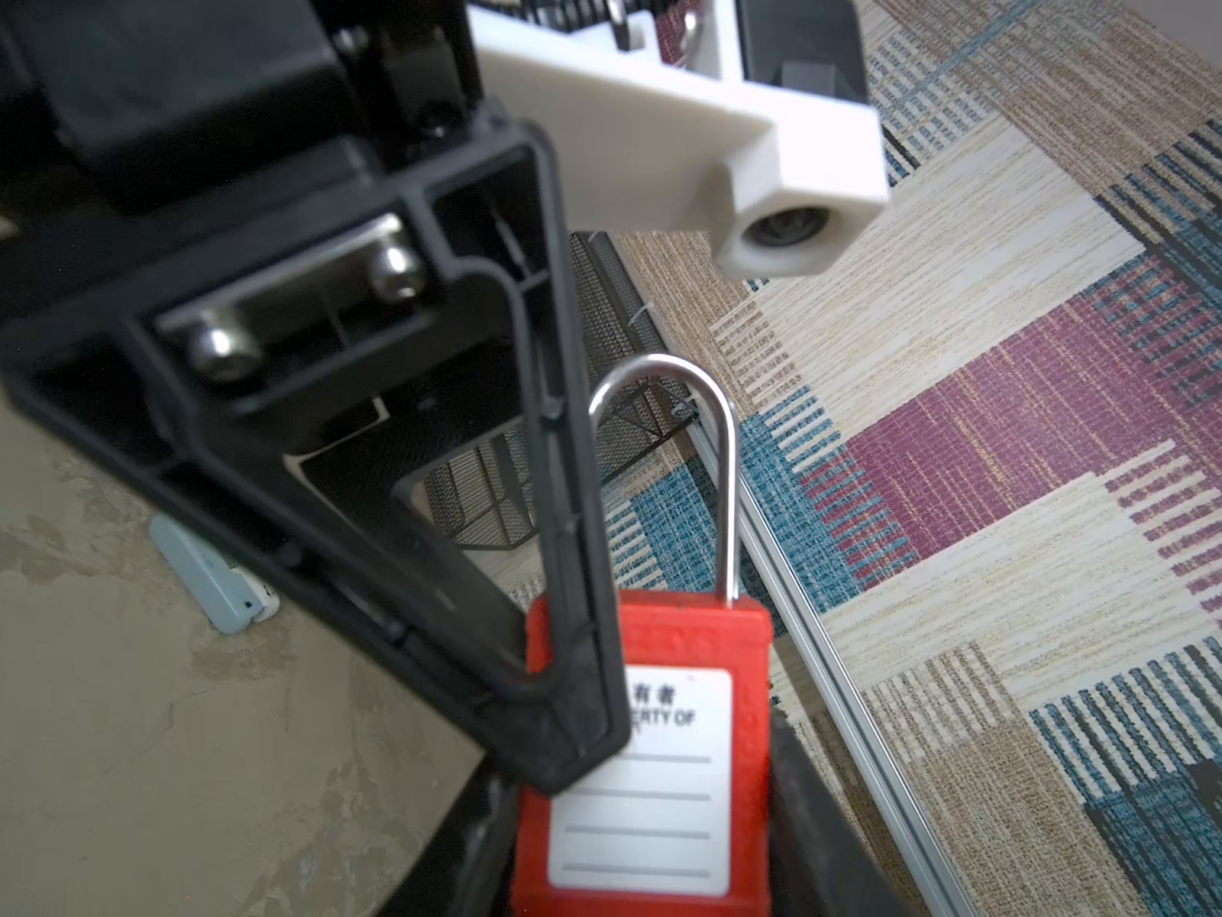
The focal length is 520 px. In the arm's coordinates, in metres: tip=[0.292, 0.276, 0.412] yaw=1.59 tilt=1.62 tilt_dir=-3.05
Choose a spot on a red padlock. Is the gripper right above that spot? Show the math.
Red padlock: at (647, 842)
Going straight down, the gripper lands: below the image
Gap right in the image ≈ -0.003 m
Gap up in the image ≈ -0.020 m, ignoring height (the point only appears above the landing spot because of the viewpoint)
Image right, in the arm's axes = (cos(yaw), sin(yaw)) = (cos(1.59), sin(1.59)) = (-0.019, 1.000)
Image up, in the arm's axes = (-sin(yaw), cos(yaw)) = (-1.000, -0.019)
Move = gap right · image right + gap up · image up = -0.003 · (-0.019, 1.000) + (-0.020) · (-1.000, -0.019) = (0.020, -0.003) m
New position = tip + move = (0.292, 0.276) + (0.020, -0.003) = (0.312, 0.273) m
Length of the move = √(0.020² + (-0.003)²) = 0.02022 m
Lined up (within 0.02 m)? 0.02022 ≥ 0.02, so no
